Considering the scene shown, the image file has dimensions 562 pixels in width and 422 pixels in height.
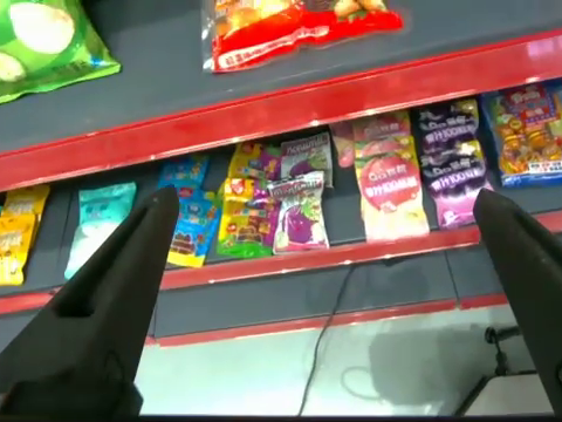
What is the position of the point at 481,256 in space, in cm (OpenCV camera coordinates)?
(53.2, 12.0, 98.4)

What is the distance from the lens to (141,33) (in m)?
0.43

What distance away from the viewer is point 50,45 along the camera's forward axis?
387 mm

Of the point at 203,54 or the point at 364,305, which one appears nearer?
the point at 203,54

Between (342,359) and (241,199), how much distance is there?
1.832 feet

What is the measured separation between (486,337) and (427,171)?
1.824 feet

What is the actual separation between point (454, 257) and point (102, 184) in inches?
34.62

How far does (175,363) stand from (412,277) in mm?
719

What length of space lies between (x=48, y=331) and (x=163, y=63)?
373mm

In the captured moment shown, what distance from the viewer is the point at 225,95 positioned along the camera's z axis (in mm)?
352

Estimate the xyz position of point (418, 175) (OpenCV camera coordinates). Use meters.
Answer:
(0.248, -0.063, 0.677)

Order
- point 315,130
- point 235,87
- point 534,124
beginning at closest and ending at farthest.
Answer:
point 235,87 → point 534,124 → point 315,130

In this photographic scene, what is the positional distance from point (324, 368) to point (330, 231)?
509 mm

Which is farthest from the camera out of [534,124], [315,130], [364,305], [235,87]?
[364,305]

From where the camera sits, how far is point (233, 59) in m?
0.36

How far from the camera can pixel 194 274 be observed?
0.76 metres

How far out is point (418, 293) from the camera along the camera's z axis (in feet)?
3.23

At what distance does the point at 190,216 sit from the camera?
762mm

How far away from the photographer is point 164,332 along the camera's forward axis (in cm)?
109.0

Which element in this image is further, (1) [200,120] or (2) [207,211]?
(2) [207,211]

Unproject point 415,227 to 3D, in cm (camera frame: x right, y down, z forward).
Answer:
(23.7, 3.1, 66.3)

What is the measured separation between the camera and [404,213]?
0.67 metres

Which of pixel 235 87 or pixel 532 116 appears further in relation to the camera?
pixel 532 116
